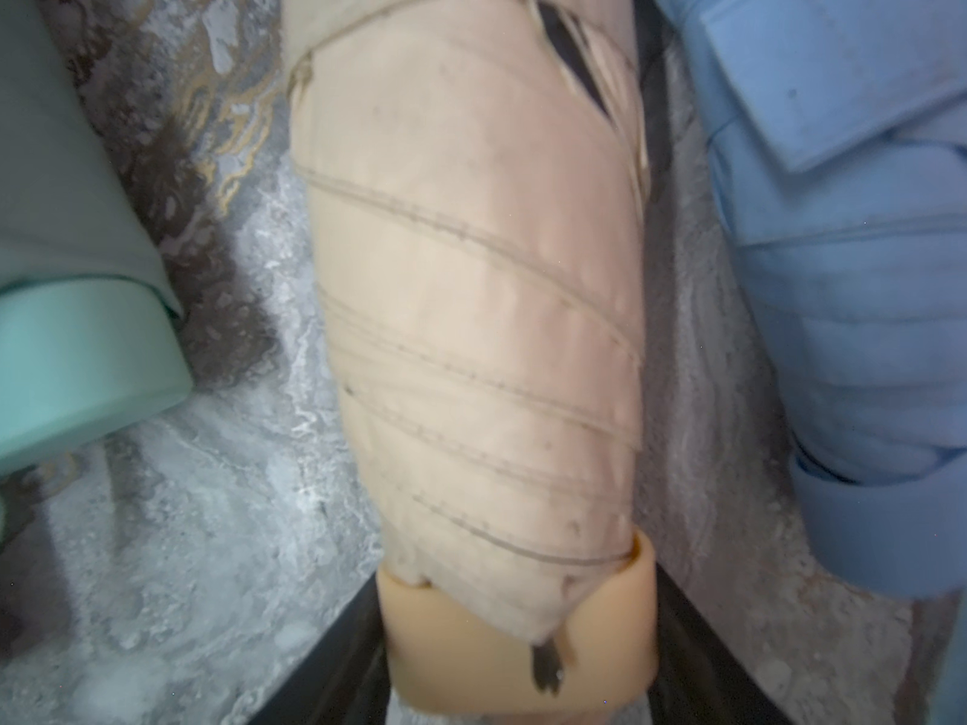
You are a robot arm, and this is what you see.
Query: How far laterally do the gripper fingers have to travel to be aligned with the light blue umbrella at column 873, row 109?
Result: Right: 5.0 cm.
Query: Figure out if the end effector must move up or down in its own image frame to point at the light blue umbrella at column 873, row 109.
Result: Up.
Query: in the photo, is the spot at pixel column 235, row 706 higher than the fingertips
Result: No.
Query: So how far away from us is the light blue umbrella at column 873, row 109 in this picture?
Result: 5.7 cm.
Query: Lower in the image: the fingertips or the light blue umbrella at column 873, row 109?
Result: The fingertips.
